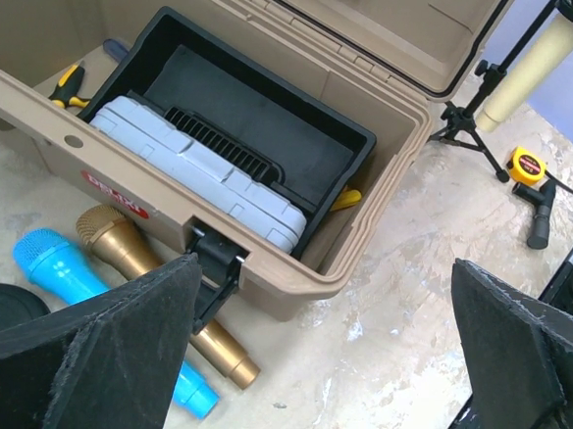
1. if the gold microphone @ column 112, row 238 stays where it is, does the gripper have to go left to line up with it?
Yes.
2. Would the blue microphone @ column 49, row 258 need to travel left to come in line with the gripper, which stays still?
No.
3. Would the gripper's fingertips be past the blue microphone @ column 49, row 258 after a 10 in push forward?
Yes.
